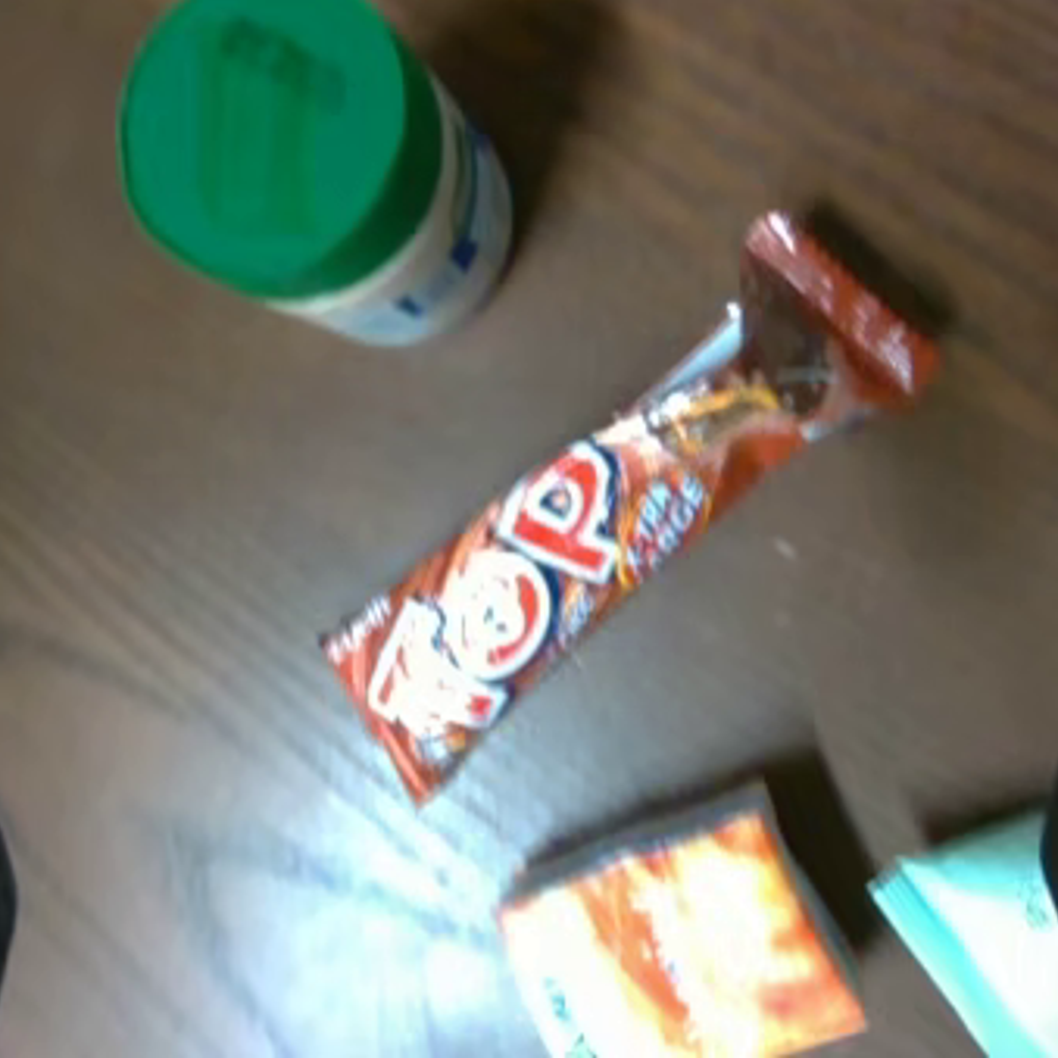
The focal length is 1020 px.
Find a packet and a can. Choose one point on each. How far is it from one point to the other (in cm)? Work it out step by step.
Packet: at (816, 360), depth: about 22.3 cm
Can: at (310, 166), depth: about 19.7 cm
Gap in the image plane: about 11.2 cm
Depth gap = 22.3 - 19.7 = 2.6 cm
Total distance = sqrt(gap in the image plane^2 + depth gap^2) = sqrt(11.2^2 + 2.6^2) = 11.5 cm
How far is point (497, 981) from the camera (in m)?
0.270
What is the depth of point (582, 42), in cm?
26.9
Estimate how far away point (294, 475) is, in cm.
29.0
